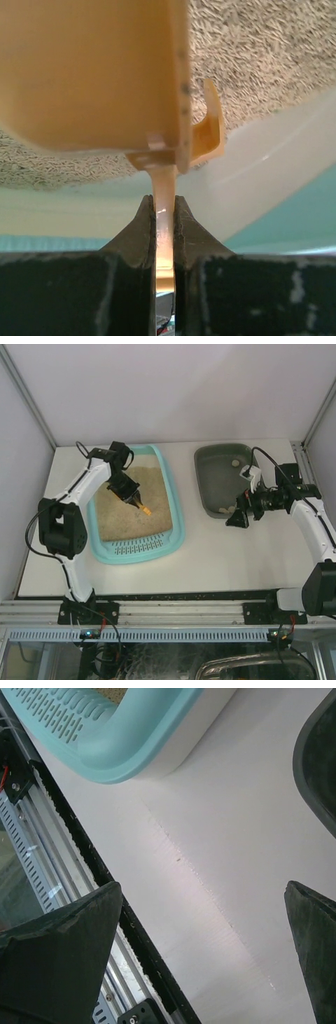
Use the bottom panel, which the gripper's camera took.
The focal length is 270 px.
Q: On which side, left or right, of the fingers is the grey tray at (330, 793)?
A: right
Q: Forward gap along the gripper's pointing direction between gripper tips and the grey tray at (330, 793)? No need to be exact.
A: 5 in
